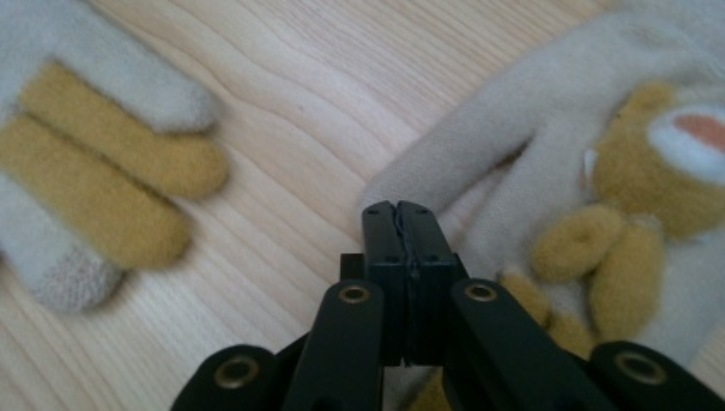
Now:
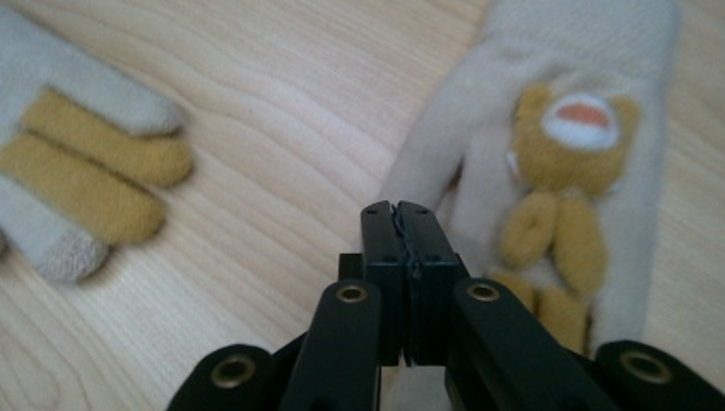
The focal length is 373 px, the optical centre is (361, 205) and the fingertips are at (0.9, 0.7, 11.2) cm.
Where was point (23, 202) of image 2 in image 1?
[18, 205]
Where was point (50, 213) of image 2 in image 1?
[51, 222]
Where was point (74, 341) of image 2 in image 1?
[75, 382]
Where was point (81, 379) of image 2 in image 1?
out of view
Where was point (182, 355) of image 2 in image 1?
out of view
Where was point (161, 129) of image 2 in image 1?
[193, 126]
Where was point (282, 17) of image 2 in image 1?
out of view
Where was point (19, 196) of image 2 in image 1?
[14, 196]
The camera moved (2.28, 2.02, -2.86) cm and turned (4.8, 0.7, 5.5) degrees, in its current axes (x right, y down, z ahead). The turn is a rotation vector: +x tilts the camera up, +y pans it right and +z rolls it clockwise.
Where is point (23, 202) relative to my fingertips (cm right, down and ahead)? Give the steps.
Same point in image 1: (18, 205)
Lens distortion: small
Corrected for the turn = (18, 205) rotated by (-4.8, -0.7, -5.5) degrees = (10, 270)
Shift in y = 270 - 202 = 68 px
Pixels from centre = 270 - 205 = 65 px
Depth = (focal length * move down - pixels from centre * move ahead) / shift = (373 * 2.02 - 65 * (-2.86)) / 68 = (753.46 - (-185.9)) / 68 = 939.36 / 68 = 13.8 cm
Right of the camera: about -12.7 cm
Down from the camera: about -0.1 cm
Offset = (right, down, depth) - fingertips = (-12.7, -0.1, 13.8) - (0.9, 0.7, 11.2) = (-13.6, -0.8, 2.6) cm
Is that point where the fingertips would close? no
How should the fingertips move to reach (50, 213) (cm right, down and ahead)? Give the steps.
Same point in image 1: (51, 222)
Lens distortion: small
Corrected for the turn = (51, 222) rotated by (-4.8, -0.7, -5.5) degrees = (44, 284)
Shift in y = 284 - 213 = 71 px
Pixels from centre = 284 - 205 = 79 px
Depth = (focal length * move down - pixels from centre * move ahead) / shift = (373 * 2.02 - 79 * (-2.86)) / 71 = (753.46 - (-225.94)) / 71 = 979.4 / 71 = 13.8 cm
Right of the camera: about -11.7 cm
Down from the camera: about 0.3 cm
Offset = (right, down, depth) - fingertips = (-11.7, 0.3, 13.8) - (0.9, 0.7, 11.2) = (-12.6, -0.4, 2.6) cm
Is that point where the fingertips would close? no
